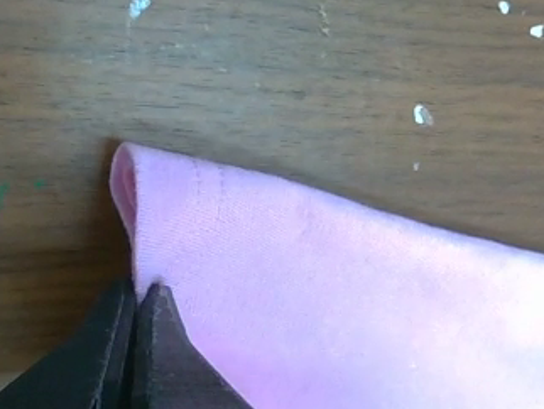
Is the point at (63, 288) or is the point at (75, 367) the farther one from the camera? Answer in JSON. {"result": "point at (63, 288)"}
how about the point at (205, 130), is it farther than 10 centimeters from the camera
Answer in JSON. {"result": true}
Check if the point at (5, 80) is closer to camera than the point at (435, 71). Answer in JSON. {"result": true}
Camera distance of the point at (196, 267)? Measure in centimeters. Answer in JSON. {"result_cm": 16.3}
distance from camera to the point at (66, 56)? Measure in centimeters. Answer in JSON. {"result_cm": 14.7}
